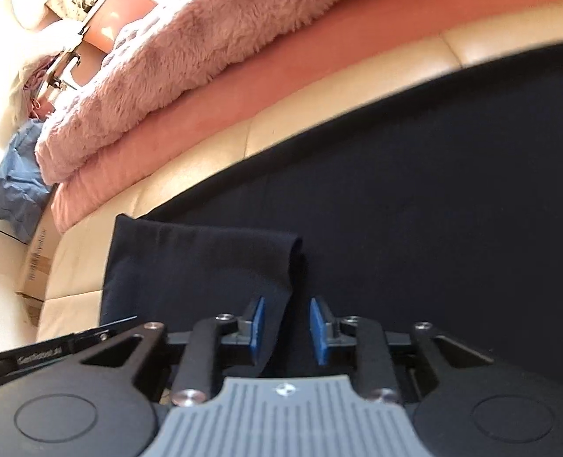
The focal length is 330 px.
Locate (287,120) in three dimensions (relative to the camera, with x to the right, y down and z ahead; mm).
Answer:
(5, -98, 288)

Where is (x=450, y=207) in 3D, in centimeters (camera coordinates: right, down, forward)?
(8.2, -1.0, 14.4)

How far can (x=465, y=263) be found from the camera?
131 millimetres

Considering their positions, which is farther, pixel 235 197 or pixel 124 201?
pixel 124 201

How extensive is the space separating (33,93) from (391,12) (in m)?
1.622

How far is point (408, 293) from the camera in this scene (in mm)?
147

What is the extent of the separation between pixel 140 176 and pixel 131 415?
434 millimetres

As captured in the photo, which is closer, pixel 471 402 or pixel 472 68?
pixel 471 402

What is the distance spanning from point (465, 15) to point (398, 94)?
0.122 metres

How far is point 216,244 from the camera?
0.711 feet

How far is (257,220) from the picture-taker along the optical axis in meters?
0.226

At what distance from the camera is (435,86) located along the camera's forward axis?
0.570ft

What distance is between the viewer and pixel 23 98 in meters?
1.087

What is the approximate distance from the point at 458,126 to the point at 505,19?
15.1 cm

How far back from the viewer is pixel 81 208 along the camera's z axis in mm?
544

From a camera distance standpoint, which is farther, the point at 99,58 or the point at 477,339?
the point at 99,58

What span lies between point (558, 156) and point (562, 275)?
59 mm

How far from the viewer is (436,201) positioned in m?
0.150

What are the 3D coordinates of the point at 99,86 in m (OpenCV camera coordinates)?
(-0.273, -0.211, 0.402)

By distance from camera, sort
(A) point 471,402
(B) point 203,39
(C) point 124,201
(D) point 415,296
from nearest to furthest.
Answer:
(A) point 471,402 < (D) point 415,296 < (B) point 203,39 < (C) point 124,201

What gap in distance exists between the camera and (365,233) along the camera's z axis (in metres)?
0.173

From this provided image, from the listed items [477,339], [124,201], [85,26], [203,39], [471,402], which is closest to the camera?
[471,402]

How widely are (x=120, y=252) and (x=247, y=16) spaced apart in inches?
10.80
